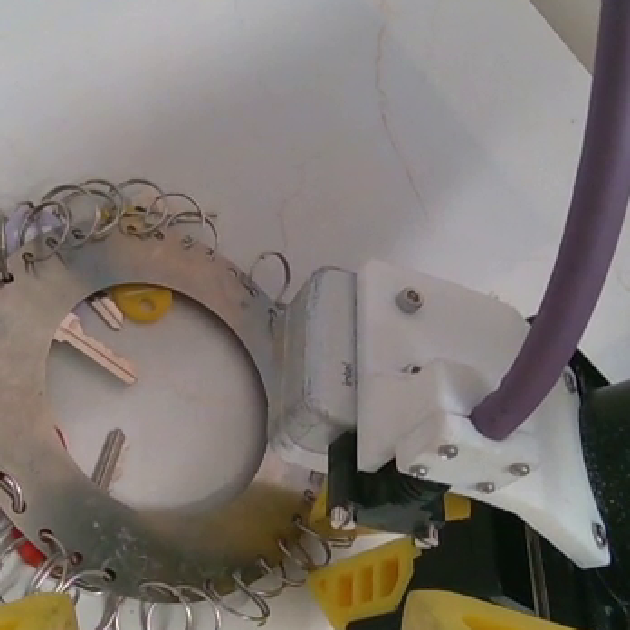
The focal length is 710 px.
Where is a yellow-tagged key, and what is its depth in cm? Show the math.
Pixel: (145, 305)
Edges: (116, 304), (171, 304)
Apparent span = 171 - 116 = 55 px
Real span: about 2.1 cm
Distance from the camera = focal length * real span / apparent span = 710 * 2.1 / 55 = 27.1 cm
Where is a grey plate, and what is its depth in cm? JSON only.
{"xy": [198, 544], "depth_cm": 23.7}
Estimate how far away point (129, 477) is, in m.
0.24
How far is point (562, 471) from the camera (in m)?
0.16
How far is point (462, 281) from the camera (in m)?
0.38
